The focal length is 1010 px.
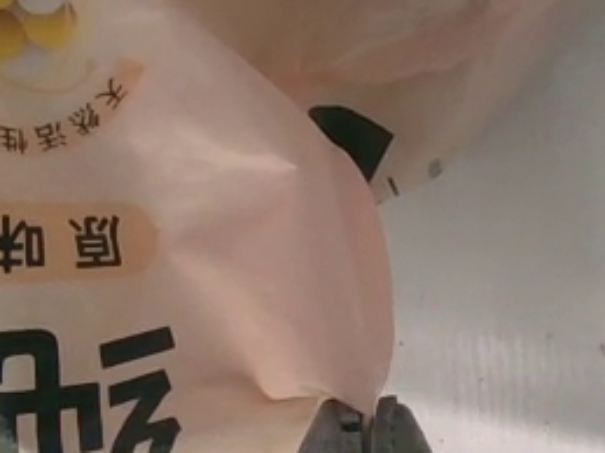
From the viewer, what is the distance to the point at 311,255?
0.468 feet

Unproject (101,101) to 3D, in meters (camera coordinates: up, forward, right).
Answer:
(0.017, 0.141, -0.027)

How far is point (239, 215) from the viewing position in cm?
14.2

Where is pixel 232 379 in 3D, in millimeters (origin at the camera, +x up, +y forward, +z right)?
(-22, 147, -10)

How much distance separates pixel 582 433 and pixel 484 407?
1.09 inches

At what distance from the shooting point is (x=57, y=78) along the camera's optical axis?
14.1cm

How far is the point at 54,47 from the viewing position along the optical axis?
141 mm

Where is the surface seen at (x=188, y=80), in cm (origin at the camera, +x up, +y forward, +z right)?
(2.0, 14.1, -1.5)

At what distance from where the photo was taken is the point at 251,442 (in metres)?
0.149

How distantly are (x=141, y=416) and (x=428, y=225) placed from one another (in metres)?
0.120

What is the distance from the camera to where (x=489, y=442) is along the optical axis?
0.835 feet

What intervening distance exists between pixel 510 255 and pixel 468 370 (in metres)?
0.035

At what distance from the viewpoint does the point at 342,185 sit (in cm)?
14.7

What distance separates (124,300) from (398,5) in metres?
0.065

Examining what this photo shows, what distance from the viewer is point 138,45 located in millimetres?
141

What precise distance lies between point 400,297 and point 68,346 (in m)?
0.132

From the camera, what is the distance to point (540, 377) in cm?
23.9

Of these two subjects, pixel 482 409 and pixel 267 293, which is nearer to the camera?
pixel 267 293
